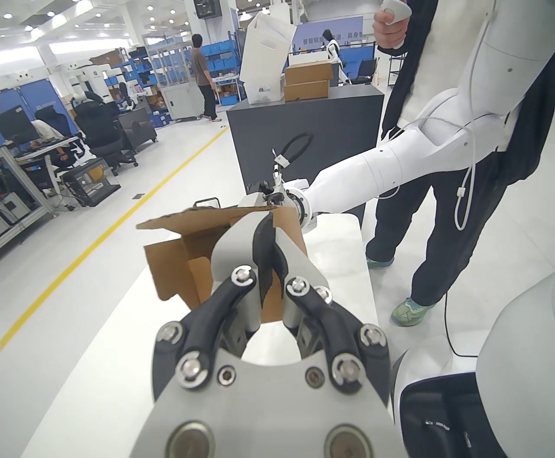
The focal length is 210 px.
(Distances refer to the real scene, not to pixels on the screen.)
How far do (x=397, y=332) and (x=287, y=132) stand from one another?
1.114 metres

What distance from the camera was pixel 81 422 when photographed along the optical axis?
0.318 metres

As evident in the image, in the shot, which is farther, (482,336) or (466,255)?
(466,255)

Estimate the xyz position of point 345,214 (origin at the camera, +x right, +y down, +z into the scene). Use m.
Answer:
(0.229, -0.050, 0.632)

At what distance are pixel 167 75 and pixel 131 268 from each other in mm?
5653

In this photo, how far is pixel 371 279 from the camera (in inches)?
47.79

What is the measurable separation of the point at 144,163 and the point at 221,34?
473.8cm

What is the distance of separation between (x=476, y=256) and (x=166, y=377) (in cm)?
175.4

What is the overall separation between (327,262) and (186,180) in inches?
98.86

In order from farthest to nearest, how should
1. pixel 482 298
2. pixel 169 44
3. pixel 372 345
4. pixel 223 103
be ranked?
pixel 223 103, pixel 169 44, pixel 482 298, pixel 372 345

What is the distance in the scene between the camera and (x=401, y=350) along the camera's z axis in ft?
3.004

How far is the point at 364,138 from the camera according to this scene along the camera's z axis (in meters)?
0.969

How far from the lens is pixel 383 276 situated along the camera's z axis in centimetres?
121.4

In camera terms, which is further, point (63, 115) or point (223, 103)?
point (223, 103)

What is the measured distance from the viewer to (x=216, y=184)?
239.7cm

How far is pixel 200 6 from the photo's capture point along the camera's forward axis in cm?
492.2

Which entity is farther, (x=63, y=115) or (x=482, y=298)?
(x=63, y=115)

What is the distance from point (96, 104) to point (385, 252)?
4427mm

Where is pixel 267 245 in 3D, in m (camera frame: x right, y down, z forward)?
(-0.001, 0.008, 0.117)

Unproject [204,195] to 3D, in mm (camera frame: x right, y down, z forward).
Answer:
(-709, -387, 2225)

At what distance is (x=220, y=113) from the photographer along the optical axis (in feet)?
18.325

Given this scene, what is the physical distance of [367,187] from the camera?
1.199 ft

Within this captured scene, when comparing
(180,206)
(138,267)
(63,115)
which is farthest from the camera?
(63,115)
